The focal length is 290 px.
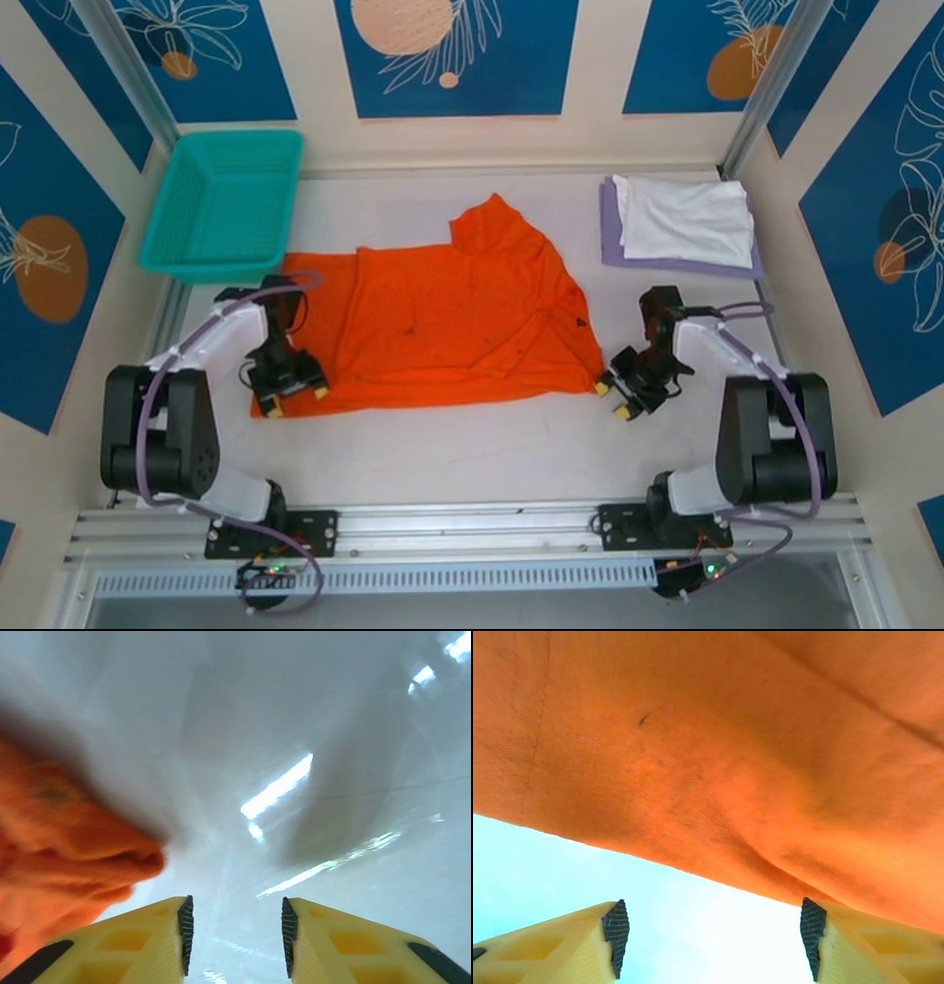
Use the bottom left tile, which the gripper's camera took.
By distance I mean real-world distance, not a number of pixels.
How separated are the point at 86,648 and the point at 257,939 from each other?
142 millimetres

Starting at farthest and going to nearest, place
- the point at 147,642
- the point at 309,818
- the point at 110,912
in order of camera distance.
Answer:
the point at 110,912 > the point at 309,818 > the point at 147,642

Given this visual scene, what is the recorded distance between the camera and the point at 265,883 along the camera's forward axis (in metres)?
0.113

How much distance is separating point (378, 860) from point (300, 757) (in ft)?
0.151

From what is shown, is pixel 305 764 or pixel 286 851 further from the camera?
pixel 286 851

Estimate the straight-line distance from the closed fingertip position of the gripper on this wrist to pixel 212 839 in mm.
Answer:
25

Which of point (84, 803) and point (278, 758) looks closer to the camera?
point (278, 758)

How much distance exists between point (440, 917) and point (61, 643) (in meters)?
0.146

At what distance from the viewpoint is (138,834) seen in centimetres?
10.3

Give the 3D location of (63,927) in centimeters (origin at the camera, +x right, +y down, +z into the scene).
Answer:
(-7.9, 5.6, 13.2)

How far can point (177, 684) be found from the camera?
0.065m

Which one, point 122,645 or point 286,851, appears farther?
point 286,851

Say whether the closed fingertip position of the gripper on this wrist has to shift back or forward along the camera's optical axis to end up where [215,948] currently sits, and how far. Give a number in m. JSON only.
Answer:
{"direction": "forward", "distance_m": 0.074}

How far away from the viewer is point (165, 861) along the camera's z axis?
0.110 meters

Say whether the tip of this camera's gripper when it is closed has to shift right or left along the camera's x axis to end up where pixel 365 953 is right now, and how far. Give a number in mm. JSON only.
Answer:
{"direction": "right", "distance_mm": 30}

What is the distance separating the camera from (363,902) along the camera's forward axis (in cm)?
10.9

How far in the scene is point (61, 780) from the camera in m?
0.090

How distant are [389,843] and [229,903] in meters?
0.072

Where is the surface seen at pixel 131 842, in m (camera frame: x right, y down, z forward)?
(-0.036, 0.012, 0.100)

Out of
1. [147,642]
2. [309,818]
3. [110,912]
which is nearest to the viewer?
[147,642]

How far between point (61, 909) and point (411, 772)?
0.132 m

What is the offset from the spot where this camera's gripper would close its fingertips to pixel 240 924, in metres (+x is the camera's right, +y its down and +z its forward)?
(0.002, 0.023, 0.046)

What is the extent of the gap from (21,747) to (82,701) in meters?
0.031

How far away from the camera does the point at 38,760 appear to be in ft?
0.293

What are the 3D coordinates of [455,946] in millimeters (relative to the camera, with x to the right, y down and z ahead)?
(91, 57, 118)

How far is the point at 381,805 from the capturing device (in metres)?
0.078

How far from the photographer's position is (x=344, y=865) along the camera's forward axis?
0.317 feet
